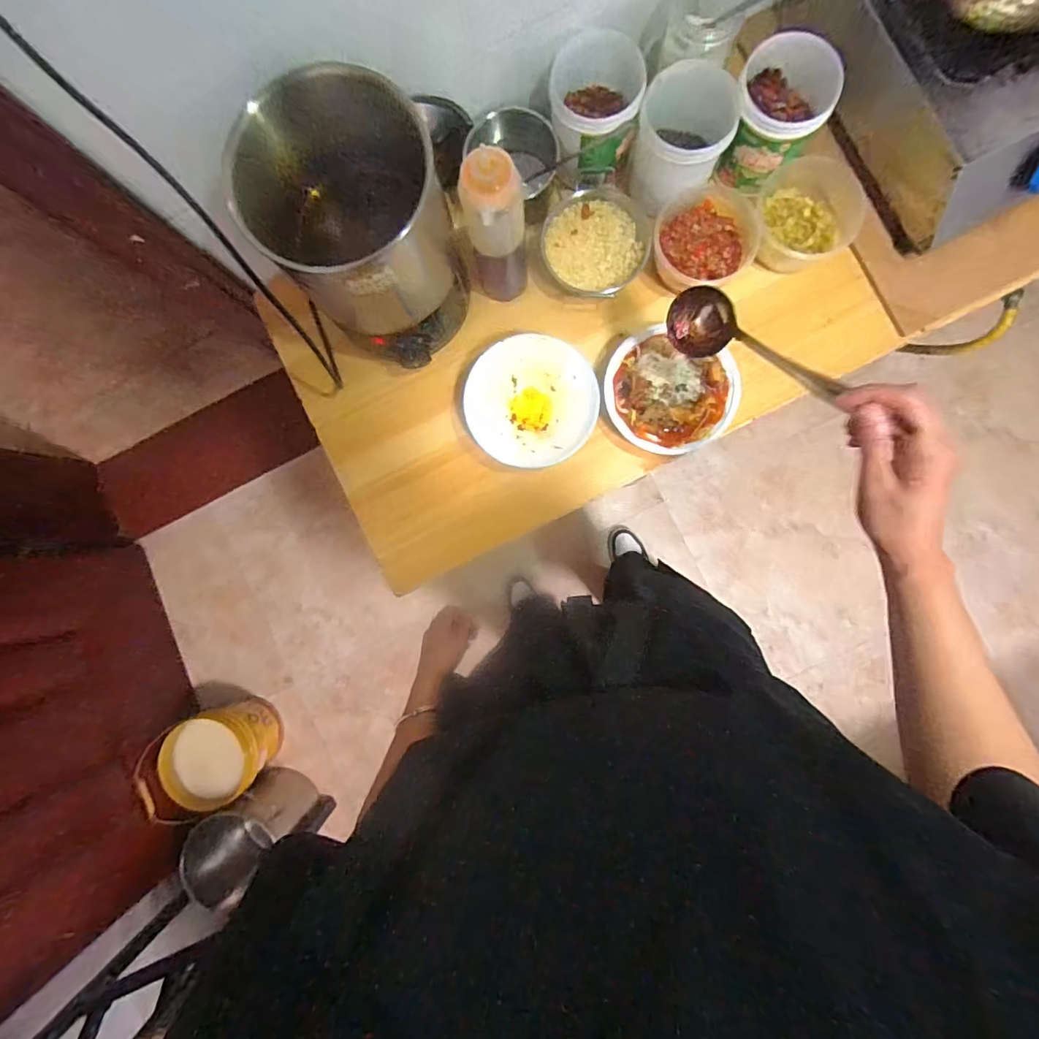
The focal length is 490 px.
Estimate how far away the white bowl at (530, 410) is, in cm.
66.1
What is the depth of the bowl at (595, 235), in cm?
65.8
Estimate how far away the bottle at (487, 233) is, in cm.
58.5
